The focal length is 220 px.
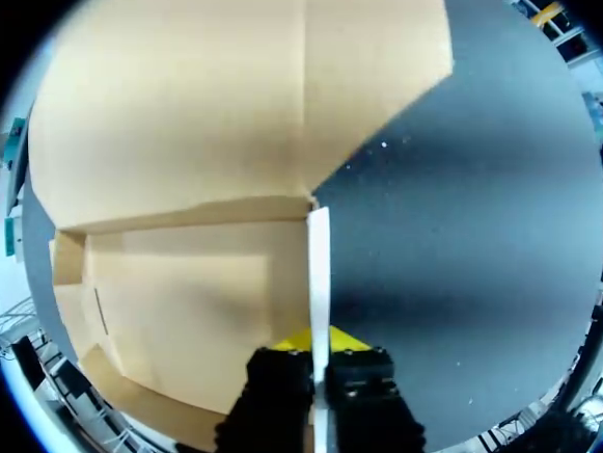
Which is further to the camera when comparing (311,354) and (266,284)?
(266,284)

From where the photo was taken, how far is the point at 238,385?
4.31 inches

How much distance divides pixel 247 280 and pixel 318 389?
65 mm

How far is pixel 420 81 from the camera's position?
0.096 meters

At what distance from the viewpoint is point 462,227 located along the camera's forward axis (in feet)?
0.316

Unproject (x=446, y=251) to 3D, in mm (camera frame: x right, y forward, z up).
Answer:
(78, 97, -12)

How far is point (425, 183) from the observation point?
9.8cm

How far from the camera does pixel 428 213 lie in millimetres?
98

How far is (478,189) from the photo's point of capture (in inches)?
3.72

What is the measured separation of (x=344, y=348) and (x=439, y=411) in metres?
0.144

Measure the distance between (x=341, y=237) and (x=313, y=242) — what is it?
3.8 centimetres

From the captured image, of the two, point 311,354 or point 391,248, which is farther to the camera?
point 391,248

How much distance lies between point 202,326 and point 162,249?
0.053 meters

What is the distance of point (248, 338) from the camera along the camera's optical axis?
11.0 centimetres

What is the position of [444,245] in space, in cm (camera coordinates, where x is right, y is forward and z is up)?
(7.6, 9.8, -0.9)

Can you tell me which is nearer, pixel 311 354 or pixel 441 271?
pixel 311 354

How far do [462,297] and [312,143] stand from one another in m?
0.120

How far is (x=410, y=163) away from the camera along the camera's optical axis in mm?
98

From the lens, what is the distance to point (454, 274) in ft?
0.319

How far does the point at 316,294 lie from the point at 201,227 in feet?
0.256

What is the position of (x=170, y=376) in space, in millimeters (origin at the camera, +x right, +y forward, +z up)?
(-104, 114, -110)
